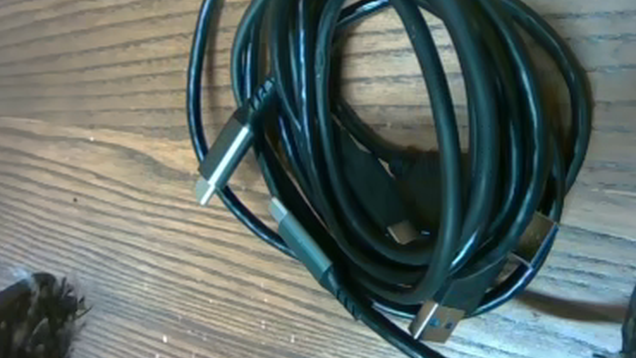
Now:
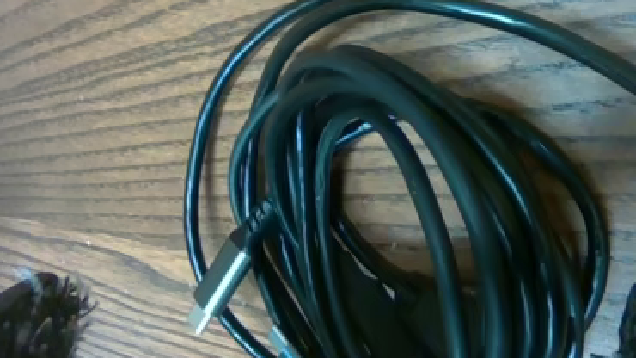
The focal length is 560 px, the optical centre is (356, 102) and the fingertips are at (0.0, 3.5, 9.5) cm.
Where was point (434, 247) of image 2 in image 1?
[434, 99]
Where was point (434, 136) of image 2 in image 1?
out of view
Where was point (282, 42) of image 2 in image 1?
out of view
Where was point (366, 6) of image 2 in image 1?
out of view
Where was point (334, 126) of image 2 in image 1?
[336, 0]
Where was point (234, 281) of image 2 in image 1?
[237, 155]
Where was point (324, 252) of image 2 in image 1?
[322, 126]
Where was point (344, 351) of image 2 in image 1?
[341, 213]
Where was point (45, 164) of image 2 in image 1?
[47, 63]
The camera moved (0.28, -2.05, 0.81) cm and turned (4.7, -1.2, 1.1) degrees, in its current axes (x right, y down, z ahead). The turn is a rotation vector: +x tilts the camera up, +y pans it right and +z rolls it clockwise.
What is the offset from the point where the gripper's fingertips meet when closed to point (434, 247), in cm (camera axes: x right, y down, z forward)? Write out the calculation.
Same point in image 1: (434, 99)
Lens distortion: small
Corrected for the turn = (434, 99) rotated by (-4.7, 1.2, -1.1) degrees = (447, 143)
Disparity in y = 143 − 247 = -104 px
Pixels from centre = 143 − 102 = 41 px
Depth = (focal length × move down − pixels from centre × move ahead) / disparity = (560 × (-2.05) − 41 × 0.81) / (-104) = (-1148 − 33.21) / (-104) = -1181.21 / (-104) = 11.4 cm
Right of the camera = (x − centre x) × depth / focal length = (434 − 356) × 11.4 / 560 = 1.6 cm
Down from the camera = (y − centre y) × depth / focal length = (247 − 102) × 11.4 / 560 = 3.0 cm
Offset = (right, down, depth) − fingertips = (1.6, 3.0, 11.4) − (0.0, 3.5, 9.5) = (1.6, -0.5, 1.9) cm
Would closing now pinch that exact spot? no
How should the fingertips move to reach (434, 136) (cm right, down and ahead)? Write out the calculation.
Same point in image 1: out of view, so can't triangulate
Estimated depth ≈ 11.0 cm
Right of the camera = (x − centre x) × depth / focal length = (434 − 356) × 11.0 / 560 = 1.5 cm
Down from the camera = (y − centre y) × depth / focal length = (136 − 102) × 11.0 / 560 = 0.7 cm
Offset = (right, down, depth) − fingertips = (1.5, 0.7, 11.0) − (0.0, 3.5, 9.5) = (1.5, -2.8, 1.5) cm
Would closing now pinch that exact spot? no
